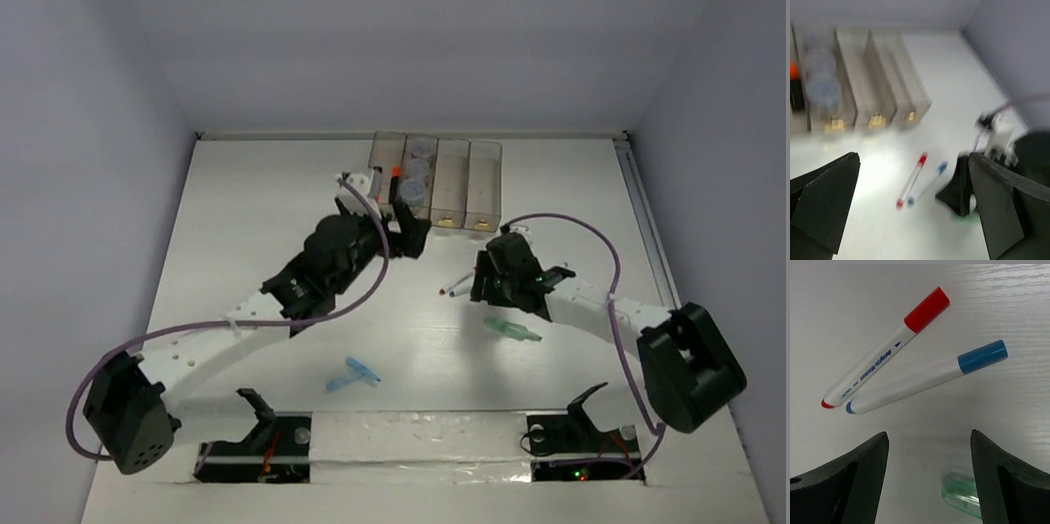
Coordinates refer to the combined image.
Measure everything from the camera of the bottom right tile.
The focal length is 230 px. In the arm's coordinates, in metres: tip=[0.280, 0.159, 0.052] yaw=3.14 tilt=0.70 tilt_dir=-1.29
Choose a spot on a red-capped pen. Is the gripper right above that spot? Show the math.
Red-capped pen: at (886, 352)
Going straight down, the gripper lands at: (937, 426)
Offset right in the image ≈ -0.035 m
Offset up in the image ≈ 0.054 m
Image right, in the arm's axes = (cos(yaw), sin(yaw)) = (cos(3.14), sin(3.14)) = (-1.000, 0.002)
Image up, in the arm's axes = (-sin(yaw), cos(yaw)) = (-0.002, -1.000)
Move = offset right * image right + offset up * image up = -0.035 * (-1.000, 0.002) + 0.054 * (-0.002, -1.000) = (0.035, -0.054) m
New position = tip + move = (0.280, 0.159) + (0.035, -0.054) = (0.315, 0.105) m
Length of the move = sqrt(0.035^2 + (-0.054)^2) = 0.064 m
Lined up (within 0.02 m)? 0.064 >= 0.02, so no
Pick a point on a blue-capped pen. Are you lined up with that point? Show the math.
Blue-capped pen: at (924, 377)
Going straight down, the gripper lands at: (937, 426)
Offset right in the image ≈ -0.009 m
Offset up in the image ≈ 0.036 m
Image right, in the arm's axes = (cos(yaw), sin(yaw)) = (cos(3.14), sin(3.14)) = (-1.000, 0.002)
Image up, in the arm's axes = (-sin(yaw), cos(yaw)) = (-0.002, -1.000)
Move = offset right * image right + offset up * image up = -0.009 * (-1.000, 0.002) + 0.036 * (-0.002, -1.000) = (0.009, -0.036) m
New position = tip + move = (0.280, 0.159) + (0.009, -0.036) = (0.289, 0.123) m
Length of the move = sqrt(0.009^2 + (-0.036)^2) = 0.037 m
Lined up (within 0.02 m)? 0.037 >= 0.02, so no
